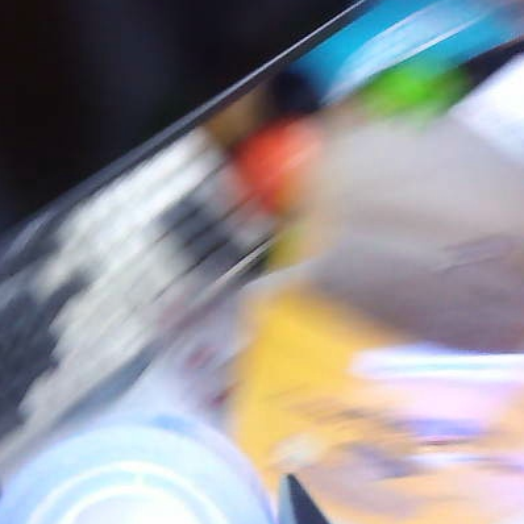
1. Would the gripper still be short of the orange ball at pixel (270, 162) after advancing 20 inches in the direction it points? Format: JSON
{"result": false}
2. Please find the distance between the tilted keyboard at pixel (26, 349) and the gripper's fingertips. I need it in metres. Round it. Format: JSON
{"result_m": 0.40}
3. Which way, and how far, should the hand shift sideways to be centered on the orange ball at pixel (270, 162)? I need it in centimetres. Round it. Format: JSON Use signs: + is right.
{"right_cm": 7}
